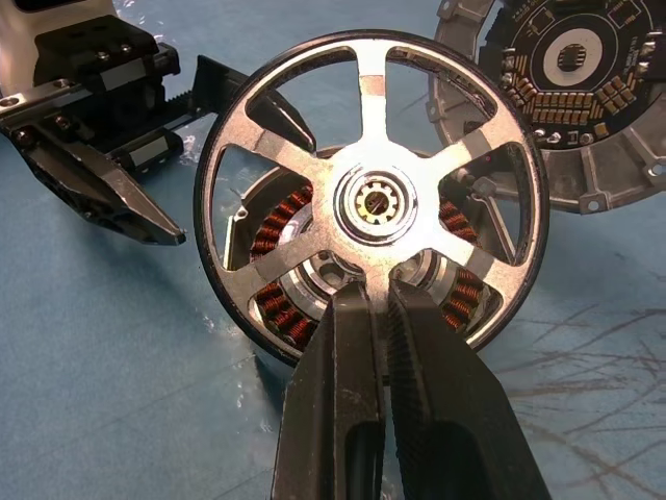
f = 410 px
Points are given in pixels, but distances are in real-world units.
How far would I have to move to get from point (92,261) to point (453,252) in a straight line?
=> 158 mm
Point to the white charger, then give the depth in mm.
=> no white charger visible
I need to know: is point (127,68) nearer the camera than point (279,61) is?
=> nope
Find the distance between the spoked rotor at pixel (373,204) and the camera.
=> 98 mm
